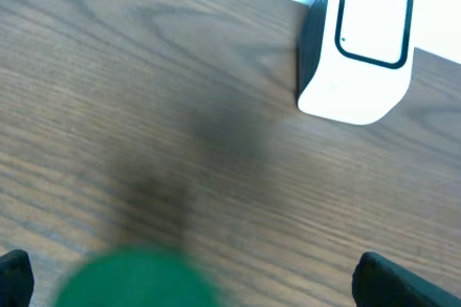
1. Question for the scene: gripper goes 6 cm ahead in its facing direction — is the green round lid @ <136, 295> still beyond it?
yes
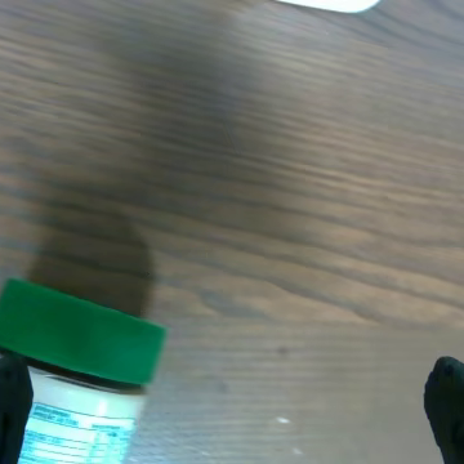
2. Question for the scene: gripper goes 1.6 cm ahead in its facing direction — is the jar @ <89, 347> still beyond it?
yes
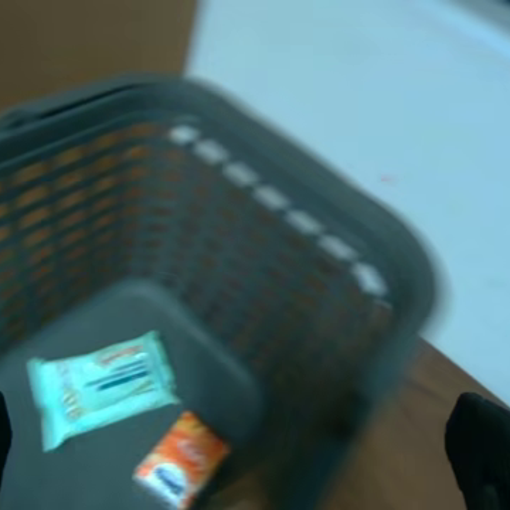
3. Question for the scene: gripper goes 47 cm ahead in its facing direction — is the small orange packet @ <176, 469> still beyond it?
no
